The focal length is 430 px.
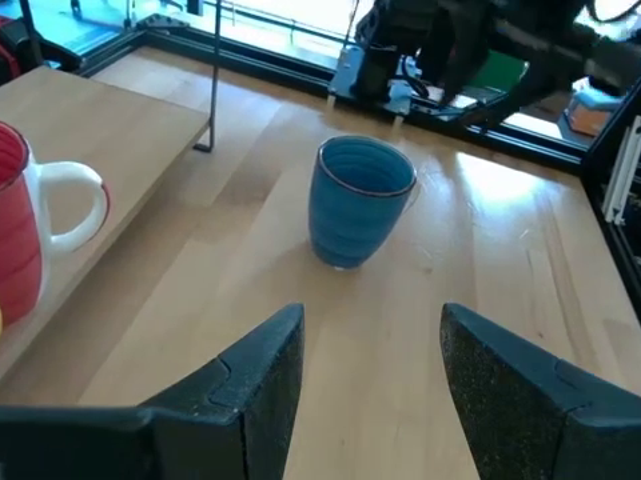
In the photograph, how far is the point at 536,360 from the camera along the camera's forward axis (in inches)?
2.87

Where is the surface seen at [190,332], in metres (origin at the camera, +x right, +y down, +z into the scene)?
(-0.101, 0.072, 0.338)

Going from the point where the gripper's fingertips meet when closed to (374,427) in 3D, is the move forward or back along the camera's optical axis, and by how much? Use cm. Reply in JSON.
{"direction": "forward", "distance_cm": 20.2}

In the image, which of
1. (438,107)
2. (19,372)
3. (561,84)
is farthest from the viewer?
(438,107)

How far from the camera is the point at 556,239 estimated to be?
534mm

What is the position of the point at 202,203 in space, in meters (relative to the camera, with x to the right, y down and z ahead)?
(-0.121, -0.038, 0.448)

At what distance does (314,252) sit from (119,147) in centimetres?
21.1

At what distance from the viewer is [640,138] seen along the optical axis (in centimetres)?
59.1

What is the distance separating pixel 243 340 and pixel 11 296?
8.91 inches

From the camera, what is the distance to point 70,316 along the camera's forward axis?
0.327 meters

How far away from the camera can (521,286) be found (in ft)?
1.500

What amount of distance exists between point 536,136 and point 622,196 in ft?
0.528

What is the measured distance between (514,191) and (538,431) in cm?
59.2

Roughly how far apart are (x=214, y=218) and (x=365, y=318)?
0.592 feet

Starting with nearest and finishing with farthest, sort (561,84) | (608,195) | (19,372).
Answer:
1. (19,372)
2. (561,84)
3. (608,195)

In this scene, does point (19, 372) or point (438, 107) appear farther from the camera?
point (438, 107)

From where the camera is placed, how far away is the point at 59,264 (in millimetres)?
303

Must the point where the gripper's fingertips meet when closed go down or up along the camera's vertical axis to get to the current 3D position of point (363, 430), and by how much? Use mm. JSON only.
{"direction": "down", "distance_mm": 117}

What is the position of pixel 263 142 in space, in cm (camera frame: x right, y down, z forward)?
(-7.2, -12.5, 55.5)

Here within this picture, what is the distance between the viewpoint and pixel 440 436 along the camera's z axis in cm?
31.6

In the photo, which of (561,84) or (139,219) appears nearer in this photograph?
(561,84)

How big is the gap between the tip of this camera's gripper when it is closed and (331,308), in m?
0.276

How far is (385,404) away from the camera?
1.068 feet

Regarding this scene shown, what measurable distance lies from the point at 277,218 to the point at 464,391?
14.85 inches

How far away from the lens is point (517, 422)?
0.069 meters

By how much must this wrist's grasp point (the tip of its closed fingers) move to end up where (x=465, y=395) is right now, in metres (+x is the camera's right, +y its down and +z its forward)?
(0.018, 0.012, -0.020)

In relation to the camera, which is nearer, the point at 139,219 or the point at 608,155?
the point at 139,219
